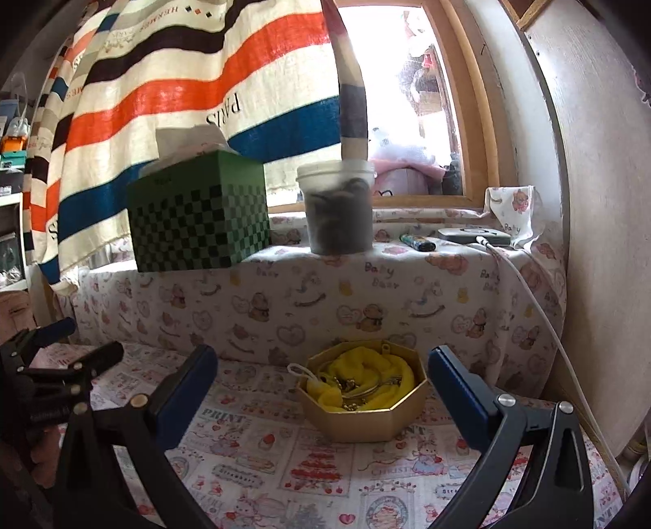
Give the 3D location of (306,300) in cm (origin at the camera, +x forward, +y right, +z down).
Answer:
(28.0, -2.0, 3.0)

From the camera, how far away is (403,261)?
246 millimetres

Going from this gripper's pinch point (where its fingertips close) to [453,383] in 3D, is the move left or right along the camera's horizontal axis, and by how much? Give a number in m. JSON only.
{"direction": "right", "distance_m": 0.048}

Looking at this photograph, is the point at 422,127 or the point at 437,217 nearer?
the point at 437,217

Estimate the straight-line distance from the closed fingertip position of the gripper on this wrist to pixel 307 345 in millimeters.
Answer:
173

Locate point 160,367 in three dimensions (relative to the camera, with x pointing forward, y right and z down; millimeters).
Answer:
(287, -237, 134)

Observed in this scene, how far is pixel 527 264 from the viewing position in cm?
21.6

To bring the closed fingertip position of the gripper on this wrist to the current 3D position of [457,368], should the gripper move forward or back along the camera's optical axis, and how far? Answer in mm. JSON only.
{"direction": "back", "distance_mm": 48}

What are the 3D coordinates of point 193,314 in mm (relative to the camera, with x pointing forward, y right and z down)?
(315, -184, 57)

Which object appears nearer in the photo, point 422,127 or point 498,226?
point 498,226

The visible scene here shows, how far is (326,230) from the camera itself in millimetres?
275

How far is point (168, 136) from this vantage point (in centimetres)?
27.5

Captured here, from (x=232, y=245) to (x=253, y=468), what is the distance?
0.225 m

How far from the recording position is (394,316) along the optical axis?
0.869 ft

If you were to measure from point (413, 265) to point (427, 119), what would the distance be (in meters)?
0.343

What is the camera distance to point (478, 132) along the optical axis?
1.052ft

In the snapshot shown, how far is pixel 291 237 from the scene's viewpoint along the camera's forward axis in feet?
1.228

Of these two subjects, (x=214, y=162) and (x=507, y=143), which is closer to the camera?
(x=214, y=162)

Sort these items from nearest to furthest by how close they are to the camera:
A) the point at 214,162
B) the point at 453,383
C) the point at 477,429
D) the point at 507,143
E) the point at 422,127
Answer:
the point at 477,429, the point at 453,383, the point at 214,162, the point at 507,143, the point at 422,127

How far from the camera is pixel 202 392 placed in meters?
0.084

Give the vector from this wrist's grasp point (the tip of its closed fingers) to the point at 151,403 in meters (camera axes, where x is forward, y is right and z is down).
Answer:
(-0.071, -0.057, 0.005)

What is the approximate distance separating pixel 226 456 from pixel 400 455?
0.147 meters

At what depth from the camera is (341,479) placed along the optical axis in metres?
0.142

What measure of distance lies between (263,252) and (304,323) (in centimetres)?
10.4

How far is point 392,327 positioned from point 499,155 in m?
0.319

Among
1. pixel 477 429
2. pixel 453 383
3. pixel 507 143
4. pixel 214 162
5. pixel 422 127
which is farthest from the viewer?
pixel 422 127

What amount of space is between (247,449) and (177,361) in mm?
203
